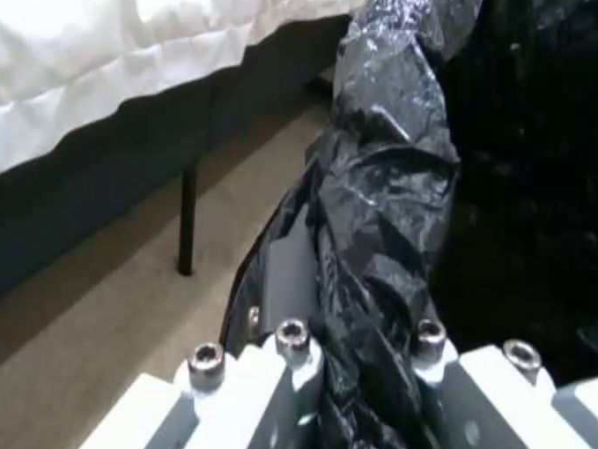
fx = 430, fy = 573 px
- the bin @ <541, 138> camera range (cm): 19.1
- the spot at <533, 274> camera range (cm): 22.0
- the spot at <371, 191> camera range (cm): 10.4
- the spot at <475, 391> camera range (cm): 7.9
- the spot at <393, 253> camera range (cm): 9.8
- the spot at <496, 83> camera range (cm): 17.1
